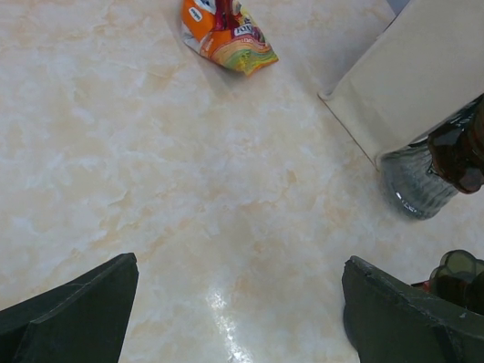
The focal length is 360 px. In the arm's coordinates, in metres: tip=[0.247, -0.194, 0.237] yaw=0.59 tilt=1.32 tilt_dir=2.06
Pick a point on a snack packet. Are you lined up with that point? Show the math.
Snack packet: at (219, 29)
Spot straight below the gripper: (152, 330)
Error right in the picture ≈ 0.036 m
Error up in the picture ≈ 0.354 m
Picture right, in the arm's axes = (cos(yaw), sin(yaw)) = (cos(0.59), sin(0.59)) = (0.831, 0.556)
Picture up, in the arm's axes = (-sin(yaw), cos(yaw)) = (-0.556, 0.831)
Move = error right × picture right + error up × picture up = 0.036 × (0.831, 0.556) + 0.354 × (-0.556, 0.831) = (-0.167, 0.314) m
New position = tip + move = (0.247, -0.194) + (-0.167, 0.314) = (0.080, 0.120) m
Distance to move = √((-0.167)² + 0.314²) = 0.356 m
Lined up (within 0.02 m)? 0.356 ≥ 0.02, so no
